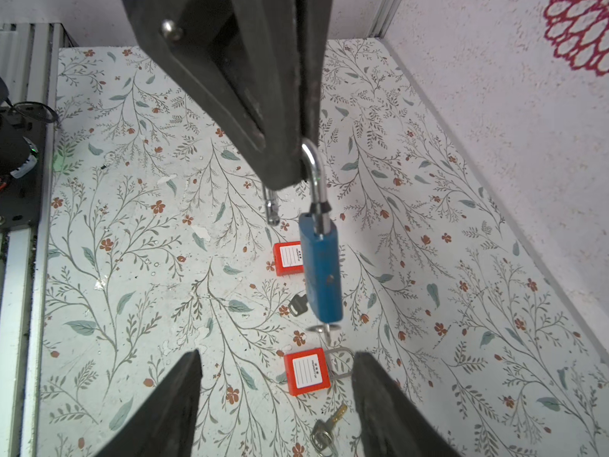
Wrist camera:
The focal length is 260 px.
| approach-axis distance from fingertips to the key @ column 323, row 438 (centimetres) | 8.9 |
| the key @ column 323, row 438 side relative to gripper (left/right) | right |
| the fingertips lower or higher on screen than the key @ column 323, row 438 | higher |
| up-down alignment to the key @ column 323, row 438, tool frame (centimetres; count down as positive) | 24.1 |
